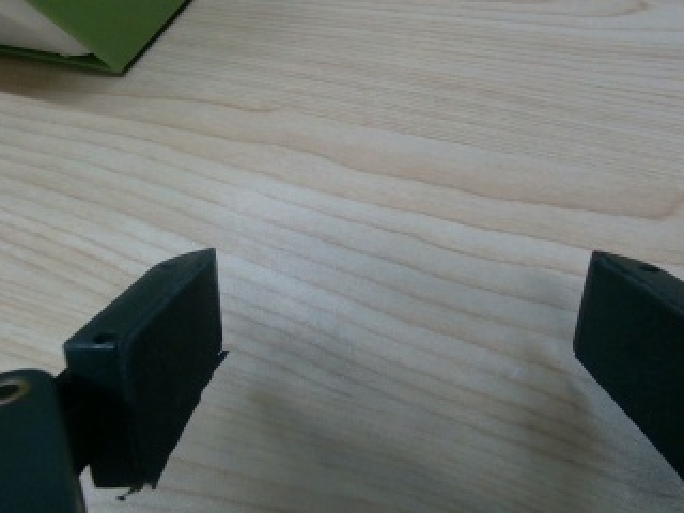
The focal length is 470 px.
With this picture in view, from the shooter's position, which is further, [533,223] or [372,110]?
[372,110]

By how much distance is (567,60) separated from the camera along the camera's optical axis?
16.4 centimetres

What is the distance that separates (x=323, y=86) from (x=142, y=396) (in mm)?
134

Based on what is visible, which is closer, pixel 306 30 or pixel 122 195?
pixel 122 195

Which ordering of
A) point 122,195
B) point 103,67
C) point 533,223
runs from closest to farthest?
point 533,223, point 122,195, point 103,67

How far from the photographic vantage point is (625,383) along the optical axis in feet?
0.260

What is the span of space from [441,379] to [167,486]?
6.5cm

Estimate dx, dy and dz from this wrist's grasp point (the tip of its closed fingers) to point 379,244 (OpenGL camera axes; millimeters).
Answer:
(-1, 10, -18)

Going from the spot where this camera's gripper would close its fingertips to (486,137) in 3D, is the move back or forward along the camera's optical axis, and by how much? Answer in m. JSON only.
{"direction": "forward", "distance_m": 0.035}

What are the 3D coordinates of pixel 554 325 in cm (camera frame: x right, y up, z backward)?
(5.2, -1.7, -11.2)

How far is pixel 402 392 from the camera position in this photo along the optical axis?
0.354 feet

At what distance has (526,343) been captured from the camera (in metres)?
0.111

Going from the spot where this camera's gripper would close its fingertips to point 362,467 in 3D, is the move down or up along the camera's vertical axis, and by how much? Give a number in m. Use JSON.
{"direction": "down", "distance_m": 0.039}

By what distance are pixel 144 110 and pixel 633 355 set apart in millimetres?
171

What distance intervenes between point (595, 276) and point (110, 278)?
12.2 centimetres

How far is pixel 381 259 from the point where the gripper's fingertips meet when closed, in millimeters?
16

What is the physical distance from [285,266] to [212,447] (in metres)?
0.049

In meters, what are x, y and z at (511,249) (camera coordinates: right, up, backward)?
(0.046, 0.002, -0.125)

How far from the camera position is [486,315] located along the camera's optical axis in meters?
0.116

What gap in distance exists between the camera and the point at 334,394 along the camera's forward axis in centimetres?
10.9

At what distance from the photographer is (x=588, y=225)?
12.6cm

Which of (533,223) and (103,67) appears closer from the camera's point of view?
(533,223)

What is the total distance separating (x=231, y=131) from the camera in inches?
6.33

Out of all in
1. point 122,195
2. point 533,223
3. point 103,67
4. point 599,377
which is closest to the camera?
point 599,377

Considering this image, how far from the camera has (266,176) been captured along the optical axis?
0.148 metres

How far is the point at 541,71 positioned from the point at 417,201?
0.074 metres

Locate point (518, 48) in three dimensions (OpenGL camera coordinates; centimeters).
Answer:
(6.6, 7.8, -17.1)
